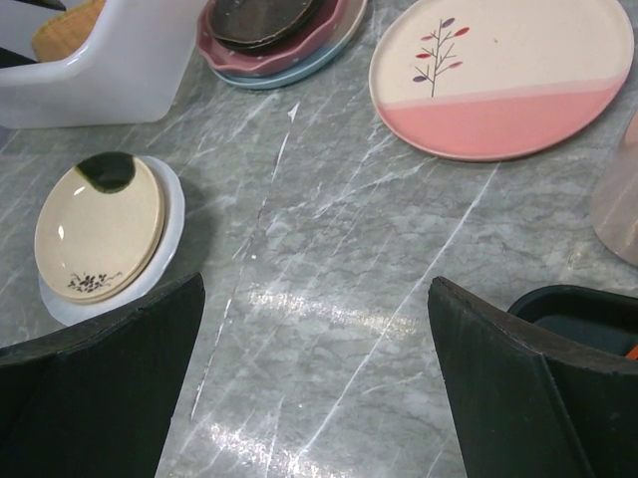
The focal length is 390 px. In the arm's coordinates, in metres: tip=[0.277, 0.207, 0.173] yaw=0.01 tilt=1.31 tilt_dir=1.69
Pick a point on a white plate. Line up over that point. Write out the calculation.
White plate: pixel (67, 313)
Where the gripper would land: (401, 345)
Error right in the image ≈ -0.307 m
Error up in the image ≈ 0.036 m
Image right, in the arm's axes = (cos(yaw), sin(yaw)) = (cos(0.01), sin(0.01)) = (1.000, 0.010)
Image up, in the arm's axes = (-sin(yaw), cos(yaw)) = (-0.010, 1.000)
Move = error right × image right + error up × image up = -0.307 × (1.000, 0.010) + 0.036 × (-0.010, 1.000) = (-0.307, 0.033) m
Target = tip + move = (0.277, 0.207) + (-0.307, 0.033) = (-0.030, 0.240) m
Length of the move = √((-0.307)² + 0.033²) = 0.309 m
Lined up to begin with (within 0.02 m)? 0.309 ≥ 0.02, so no
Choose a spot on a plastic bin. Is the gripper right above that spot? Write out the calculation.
Plastic bin: pixel (123, 79)
Where the gripper would land: (401, 345)
Error right in the image ≈ -0.262 m
Error up in the image ≈ 0.277 m
Image right, in the arm's axes = (cos(yaw), sin(yaw)) = (cos(0.01), sin(0.01)) = (1.000, 0.010)
Image up, in the arm's axes = (-sin(yaw), cos(yaw)) = (-0.010, 1.000)
Move = error right × image right + error up × image up = -0.262 × (1.000, 0.010) + 0.277 × (-0.010, 1.000) = (-0.265, 0.274) m
Target = tip + move = (0.277, 0.207) + (-0.265, 0.274) = (0.012, 0.481) m
Length of the move = √((-0.265)² + 0.274²) = 0.381 m
Lined up (within 0.02 m)? 0.381 ≥ 0.02, so no
